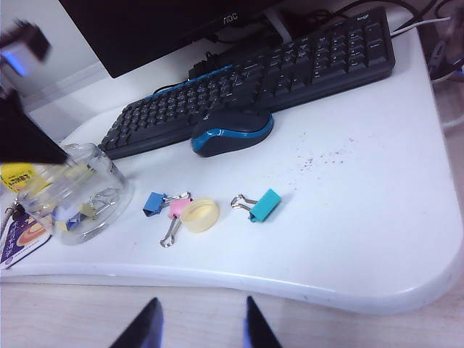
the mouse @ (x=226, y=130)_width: 4.6 cm.
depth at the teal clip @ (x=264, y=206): 24.9 cm.
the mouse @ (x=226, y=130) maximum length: 9.2 cm.
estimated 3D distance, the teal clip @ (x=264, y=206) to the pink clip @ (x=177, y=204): 9.8 cm.
